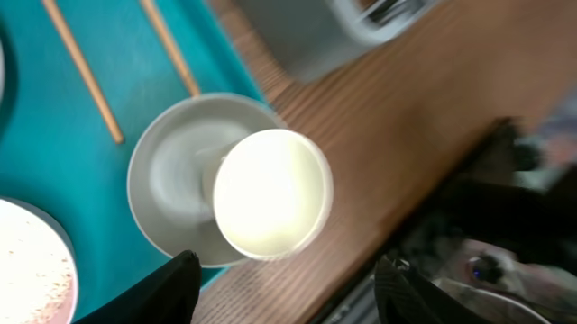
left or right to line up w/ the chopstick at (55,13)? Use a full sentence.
From the hand's current position, the chopstick at (55,13) is to the left.
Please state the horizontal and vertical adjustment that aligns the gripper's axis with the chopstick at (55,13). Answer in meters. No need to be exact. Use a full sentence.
The in-plane displacement from the gripper axis to the chopstick at (55,13) amounts to 0.15 meters to the left and 0.08 meters up.
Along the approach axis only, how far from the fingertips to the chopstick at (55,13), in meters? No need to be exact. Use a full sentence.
Projected onto the approach axis, the distance from the fingertips to the chopstick at (55,13) comes to 0.14 meters.
